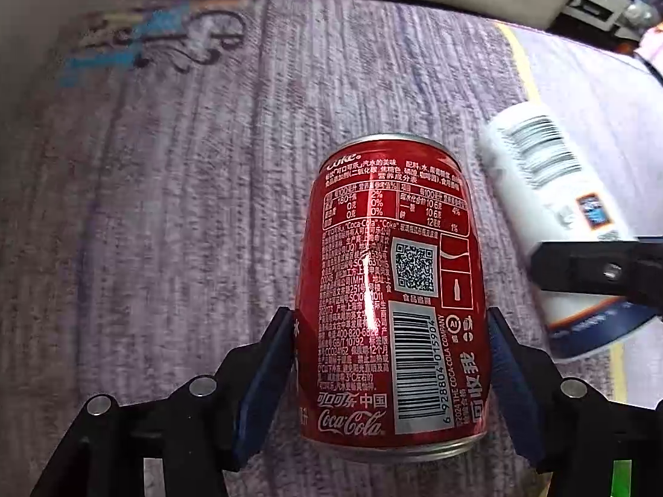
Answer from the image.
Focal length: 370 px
estimated width of the red soda can at [391, 306] = 0.06 meters
